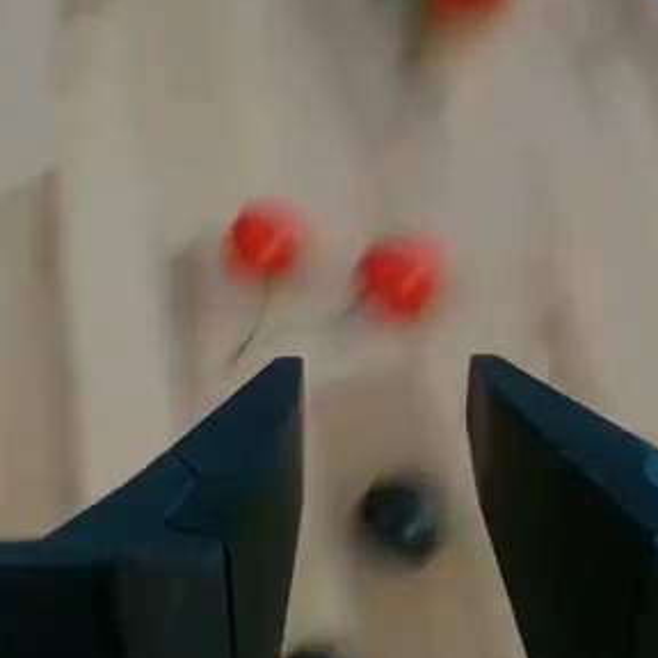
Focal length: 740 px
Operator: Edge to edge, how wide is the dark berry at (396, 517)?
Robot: Around 2.2 centimeters
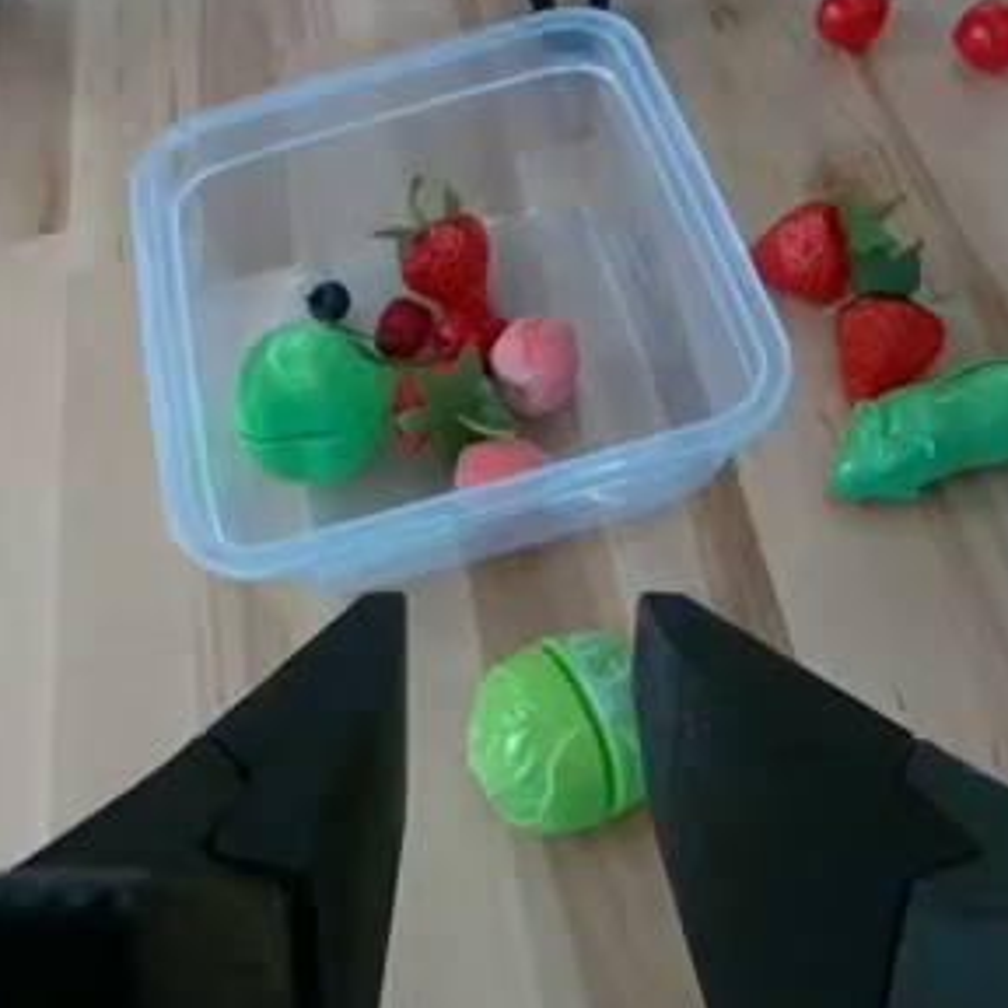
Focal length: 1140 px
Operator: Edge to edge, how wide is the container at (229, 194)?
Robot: Around 17.8 centimeters
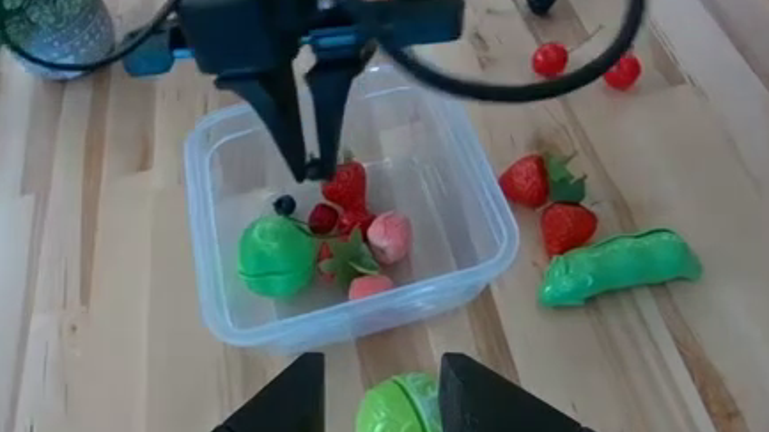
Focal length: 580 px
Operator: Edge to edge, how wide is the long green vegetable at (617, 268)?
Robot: Around 2.9 centimeters
